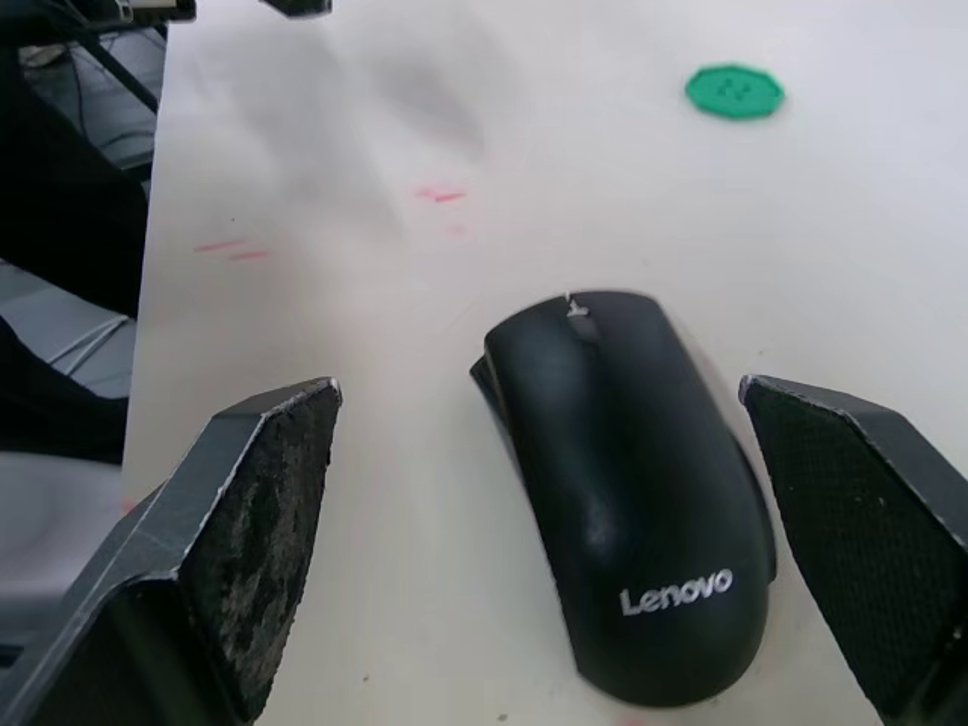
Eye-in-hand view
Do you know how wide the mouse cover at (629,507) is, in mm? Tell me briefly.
The span of the mouse cover at (629,507) from edge to edge is 62 mm.
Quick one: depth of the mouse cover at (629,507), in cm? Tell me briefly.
The mouse cover at (629,507) has a depth from the camera of 14.5 cm.
